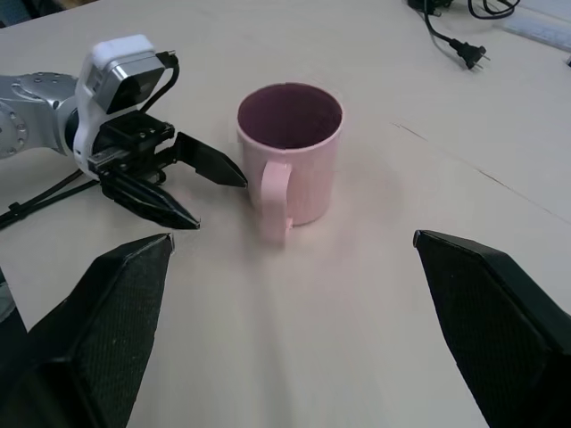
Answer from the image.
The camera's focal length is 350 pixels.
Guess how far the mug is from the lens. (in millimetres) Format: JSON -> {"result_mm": 300}
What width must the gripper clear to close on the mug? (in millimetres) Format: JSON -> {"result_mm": 70}
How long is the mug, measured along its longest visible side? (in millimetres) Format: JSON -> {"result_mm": 118}
